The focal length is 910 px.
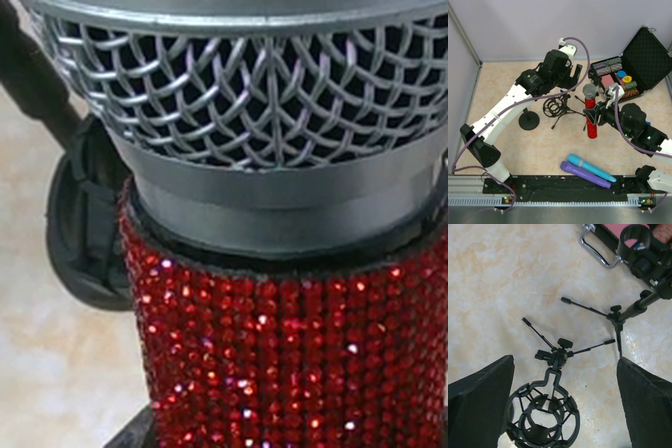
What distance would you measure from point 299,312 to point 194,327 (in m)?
0.012

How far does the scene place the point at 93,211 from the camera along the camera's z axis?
1.697ft

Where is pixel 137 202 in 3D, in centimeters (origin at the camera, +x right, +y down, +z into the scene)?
(-0.9, -0.2, 10.1)

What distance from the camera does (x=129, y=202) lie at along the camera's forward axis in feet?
0.335

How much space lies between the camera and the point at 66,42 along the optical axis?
83mm

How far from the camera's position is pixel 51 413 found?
48.4cm

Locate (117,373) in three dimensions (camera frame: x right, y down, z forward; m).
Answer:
(-0.055, 0.079, 0.483)

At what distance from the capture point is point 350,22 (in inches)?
2.87

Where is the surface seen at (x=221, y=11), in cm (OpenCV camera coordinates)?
(0.0, -1.6, 7.3)

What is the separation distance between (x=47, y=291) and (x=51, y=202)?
0.171ft

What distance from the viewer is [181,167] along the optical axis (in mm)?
87

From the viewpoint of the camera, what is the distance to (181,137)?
0.274ft

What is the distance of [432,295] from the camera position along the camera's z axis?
0.318 ft

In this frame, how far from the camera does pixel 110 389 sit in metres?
0.479
